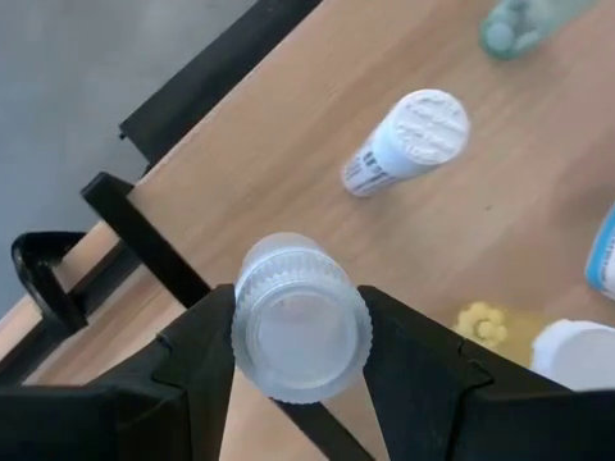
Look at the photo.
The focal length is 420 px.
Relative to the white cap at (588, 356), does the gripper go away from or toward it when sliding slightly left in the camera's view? away from
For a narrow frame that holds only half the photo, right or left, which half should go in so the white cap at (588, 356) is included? right
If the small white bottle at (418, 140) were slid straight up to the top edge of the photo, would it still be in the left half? no
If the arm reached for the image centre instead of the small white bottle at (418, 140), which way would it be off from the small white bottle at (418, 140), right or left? left
